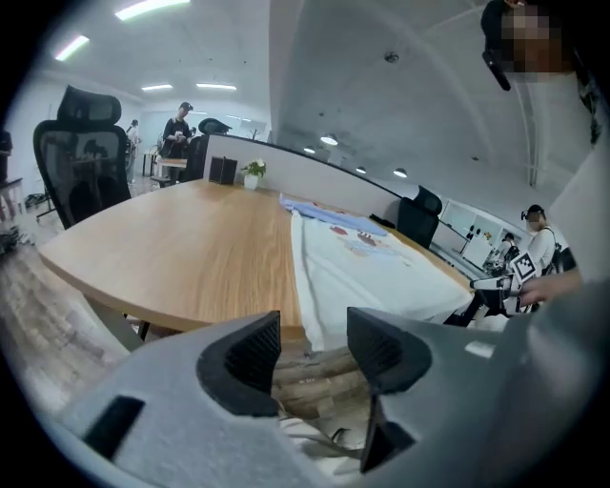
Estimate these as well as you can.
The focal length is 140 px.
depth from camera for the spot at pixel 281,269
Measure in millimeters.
Approximately 184 millimeters.
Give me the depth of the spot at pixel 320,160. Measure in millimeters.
Approximately 773 millimeters.
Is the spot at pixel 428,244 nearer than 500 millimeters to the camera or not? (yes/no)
No.
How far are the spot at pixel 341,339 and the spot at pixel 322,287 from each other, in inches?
Approximately 2.7 inches.
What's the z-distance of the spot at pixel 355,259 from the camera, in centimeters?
Approximately 28.1 centimeters.
